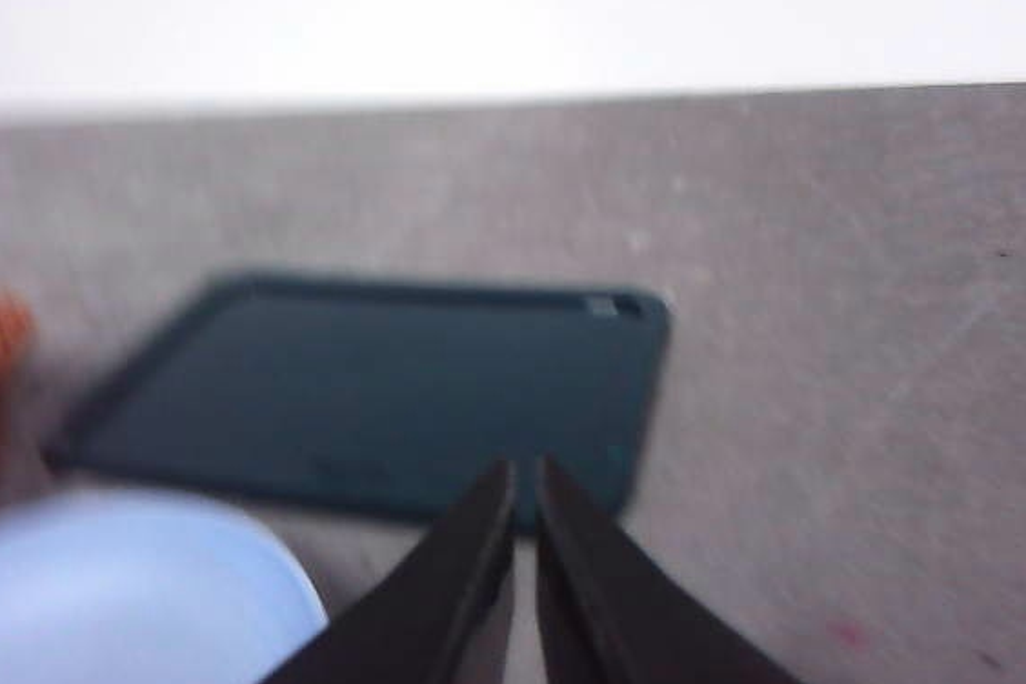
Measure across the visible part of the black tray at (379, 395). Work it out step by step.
True span ≈ 26.5 cm
Edge pixels: (88, 390), (650, 413)
Apparent span = √((650 - 88)² + (413 - 390)²) = 562 px
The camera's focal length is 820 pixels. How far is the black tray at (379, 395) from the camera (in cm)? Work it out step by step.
Depth = focal length · true span / apparent span = 820 · 26.5 / 562 = 38.7 cm
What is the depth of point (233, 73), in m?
0.821
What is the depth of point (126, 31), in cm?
82.6
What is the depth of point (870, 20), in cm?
65.9
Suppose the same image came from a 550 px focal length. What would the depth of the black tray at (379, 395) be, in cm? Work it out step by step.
Depth = focal length · true span / apparent span = 550 · 26.5 / 562 = 25.9 cm
